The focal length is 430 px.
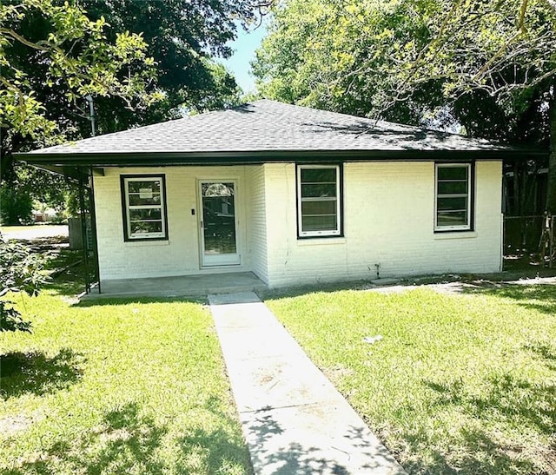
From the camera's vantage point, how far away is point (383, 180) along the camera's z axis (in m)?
9.32

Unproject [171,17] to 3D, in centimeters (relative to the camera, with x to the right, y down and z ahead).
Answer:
(-363, -749, 1452)

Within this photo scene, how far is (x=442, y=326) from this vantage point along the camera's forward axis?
573cm

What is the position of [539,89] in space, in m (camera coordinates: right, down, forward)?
(7.28, -4.14, 11.88)

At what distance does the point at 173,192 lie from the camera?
10.2 metres

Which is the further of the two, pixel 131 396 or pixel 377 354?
pixel 377 354

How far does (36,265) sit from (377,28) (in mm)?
7392

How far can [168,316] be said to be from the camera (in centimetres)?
659

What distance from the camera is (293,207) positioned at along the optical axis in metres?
8.83

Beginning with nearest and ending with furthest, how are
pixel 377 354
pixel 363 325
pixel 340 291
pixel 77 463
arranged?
pixel 77 463, pixel 377 354, pixel 363 325, pixel 340 291

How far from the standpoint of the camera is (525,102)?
11.2m

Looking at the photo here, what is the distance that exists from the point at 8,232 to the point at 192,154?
31.8m

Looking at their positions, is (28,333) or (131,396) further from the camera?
(28,333)

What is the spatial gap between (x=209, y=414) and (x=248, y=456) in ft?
2.20

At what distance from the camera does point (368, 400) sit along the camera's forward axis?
3680 mm

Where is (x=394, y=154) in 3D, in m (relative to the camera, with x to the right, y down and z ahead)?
(2.40, -1.71, 8.74)

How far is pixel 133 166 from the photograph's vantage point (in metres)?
8.98

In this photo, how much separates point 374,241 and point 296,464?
22.8ft

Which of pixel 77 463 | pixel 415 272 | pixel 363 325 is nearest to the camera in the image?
pixel 77 463

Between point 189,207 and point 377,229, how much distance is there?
445cm

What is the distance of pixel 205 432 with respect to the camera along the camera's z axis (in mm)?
3273

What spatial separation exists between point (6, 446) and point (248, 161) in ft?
20.3

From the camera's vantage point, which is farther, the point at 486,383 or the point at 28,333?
the point at 28,333
